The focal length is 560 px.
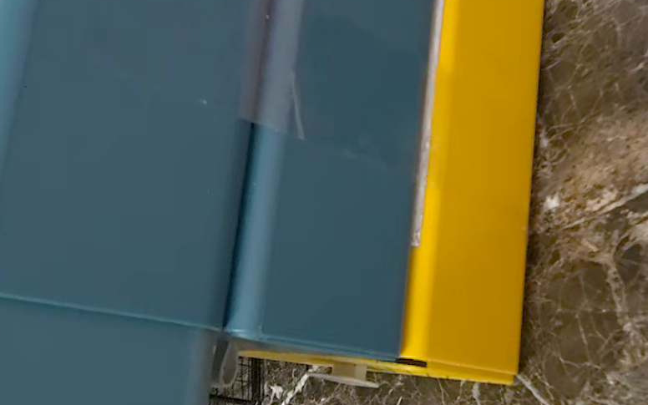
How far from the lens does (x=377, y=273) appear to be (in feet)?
0.698

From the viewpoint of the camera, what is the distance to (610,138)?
251 millimetres

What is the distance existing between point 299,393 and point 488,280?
0.223 metres

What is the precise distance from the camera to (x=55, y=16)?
166mm

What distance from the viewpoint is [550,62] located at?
11.58 inches

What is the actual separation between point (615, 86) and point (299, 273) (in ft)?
0.569

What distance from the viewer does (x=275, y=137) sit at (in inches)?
7.72

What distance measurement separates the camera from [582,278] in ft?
0.798

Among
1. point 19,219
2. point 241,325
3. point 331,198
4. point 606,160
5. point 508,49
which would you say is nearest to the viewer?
point 19,219

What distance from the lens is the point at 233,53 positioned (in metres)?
0.194

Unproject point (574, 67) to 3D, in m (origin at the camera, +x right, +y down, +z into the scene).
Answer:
(0.126, -0.061, 0.280)

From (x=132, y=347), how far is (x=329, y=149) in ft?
0.301

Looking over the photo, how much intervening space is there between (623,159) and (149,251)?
20.1 centimetres

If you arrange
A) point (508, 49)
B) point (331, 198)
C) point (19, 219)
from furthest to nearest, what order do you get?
1. point (508, 49)
2. point (331, 198)
3. point (19, 219)

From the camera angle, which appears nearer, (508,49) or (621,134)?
(621,134)

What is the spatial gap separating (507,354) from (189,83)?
171mm

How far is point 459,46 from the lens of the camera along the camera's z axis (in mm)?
253

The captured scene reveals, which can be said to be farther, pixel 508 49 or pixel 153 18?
pixel 508 49

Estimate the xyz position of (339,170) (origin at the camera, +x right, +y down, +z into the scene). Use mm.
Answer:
(7, -10, 209)

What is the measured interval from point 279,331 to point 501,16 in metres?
0.182

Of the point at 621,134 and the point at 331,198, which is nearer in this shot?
the point at 331,198

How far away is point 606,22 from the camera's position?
0.272m

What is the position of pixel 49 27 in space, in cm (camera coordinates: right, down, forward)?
(-7.1, -4.1, 16.4)
